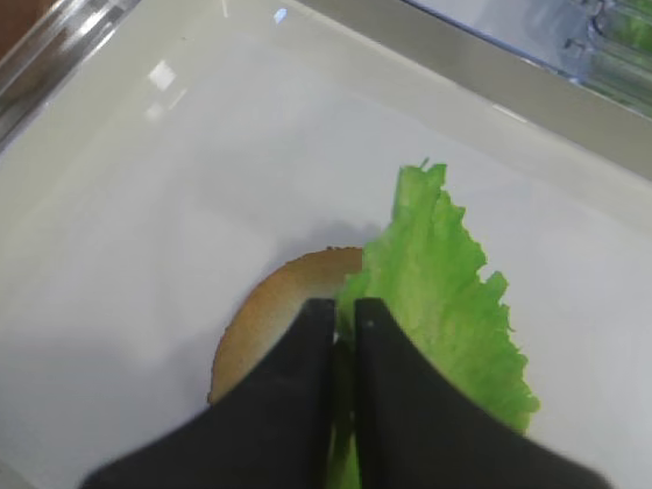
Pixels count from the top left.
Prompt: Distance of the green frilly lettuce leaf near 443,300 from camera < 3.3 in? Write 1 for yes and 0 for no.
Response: 0

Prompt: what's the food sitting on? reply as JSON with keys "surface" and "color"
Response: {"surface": "tray", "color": "white"}

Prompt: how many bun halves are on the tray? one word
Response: One

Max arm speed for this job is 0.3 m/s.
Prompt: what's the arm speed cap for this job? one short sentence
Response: The arm speed is capped at 0.3 m/s.

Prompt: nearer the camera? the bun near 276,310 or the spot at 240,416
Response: spot at 240,416

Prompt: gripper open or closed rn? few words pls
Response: Closed, or nearly so

